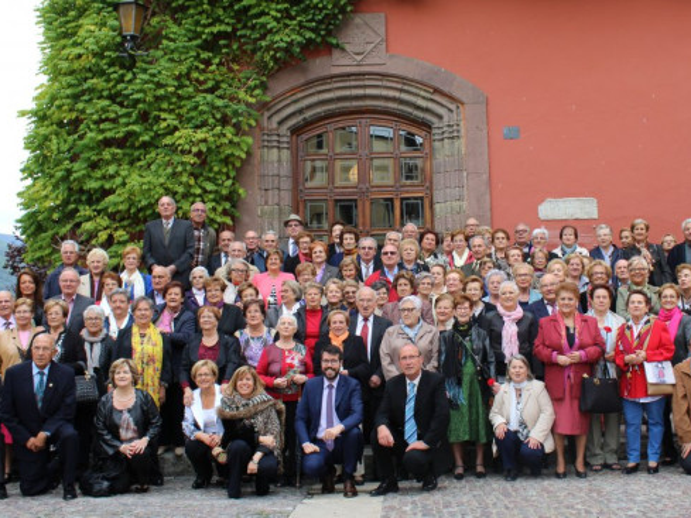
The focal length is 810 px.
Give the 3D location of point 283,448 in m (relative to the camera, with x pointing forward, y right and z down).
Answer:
(6.42, -0.49, 1.49)

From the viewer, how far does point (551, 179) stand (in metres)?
10.3

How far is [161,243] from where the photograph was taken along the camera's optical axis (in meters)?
8.91

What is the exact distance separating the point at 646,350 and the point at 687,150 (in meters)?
4.76

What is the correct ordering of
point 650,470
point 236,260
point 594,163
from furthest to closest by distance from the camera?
point 594,163 > point 236,260 > point 650,470

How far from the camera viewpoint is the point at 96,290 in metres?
8.04

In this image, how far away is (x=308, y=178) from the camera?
10910 millimetres

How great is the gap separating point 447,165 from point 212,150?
3.00 metres

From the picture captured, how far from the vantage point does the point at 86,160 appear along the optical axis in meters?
10.3

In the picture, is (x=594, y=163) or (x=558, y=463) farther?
(x=594, y=163)

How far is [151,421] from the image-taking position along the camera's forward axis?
668 centimetres

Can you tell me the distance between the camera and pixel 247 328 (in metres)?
7.08

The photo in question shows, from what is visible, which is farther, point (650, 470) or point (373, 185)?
point (373, 185)

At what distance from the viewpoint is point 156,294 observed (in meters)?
7.86

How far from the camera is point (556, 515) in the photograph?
4.92 meters

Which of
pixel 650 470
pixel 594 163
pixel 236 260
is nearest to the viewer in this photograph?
pixel 650 470

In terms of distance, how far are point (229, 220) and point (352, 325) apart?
3838mm

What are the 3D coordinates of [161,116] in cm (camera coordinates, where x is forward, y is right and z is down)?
(1031, -230, -179)

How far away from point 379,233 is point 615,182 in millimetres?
3127

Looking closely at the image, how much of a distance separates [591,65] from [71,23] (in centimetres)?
674

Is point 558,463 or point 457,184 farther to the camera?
point 457,184

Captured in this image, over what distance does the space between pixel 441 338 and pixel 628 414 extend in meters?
1.64

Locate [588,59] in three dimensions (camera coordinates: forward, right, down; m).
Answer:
(10.44, 3.17, -2.60)
